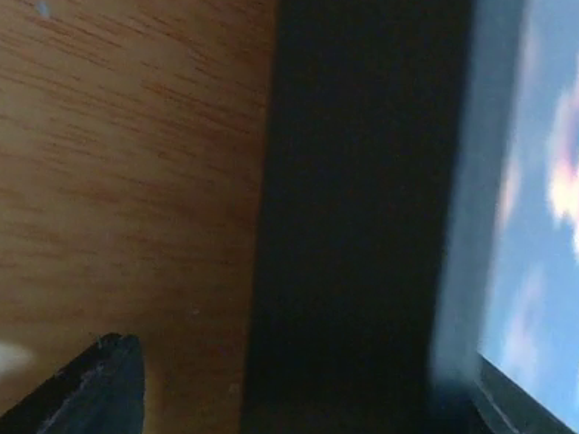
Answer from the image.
the spot at pixel <523, 427> or the spot at pixel <167, 133> in front - The spot at pixel <523, 427>.
the spot at pixel <115, 384> z distance from camera - 86 mm.
est. distance the spot at pixel <121, 5> to the spot at pixel <167, 133> - 22 mm.
camera-to-spot at pixel <457, 89> distance - 74 mm.
